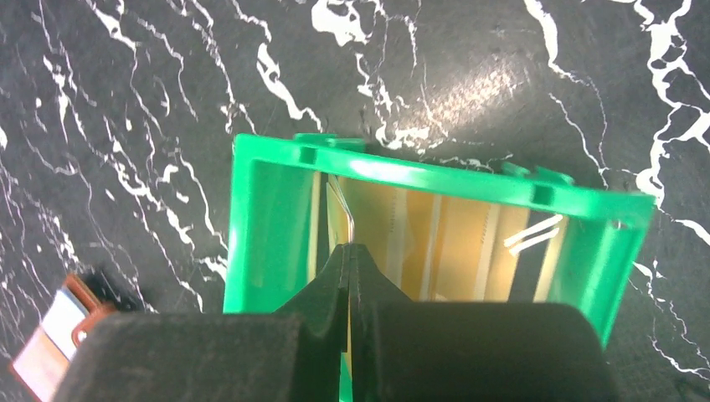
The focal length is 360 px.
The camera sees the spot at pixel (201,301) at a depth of 27.6 centimeters.
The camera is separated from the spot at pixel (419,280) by 22.3 centimeters.
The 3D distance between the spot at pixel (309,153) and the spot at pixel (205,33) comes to 14.0 centimeters.
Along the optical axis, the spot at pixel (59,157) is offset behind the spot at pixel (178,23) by 5.1 centimeters.
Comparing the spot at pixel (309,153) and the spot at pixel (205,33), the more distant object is the spot at pixel (205,33).
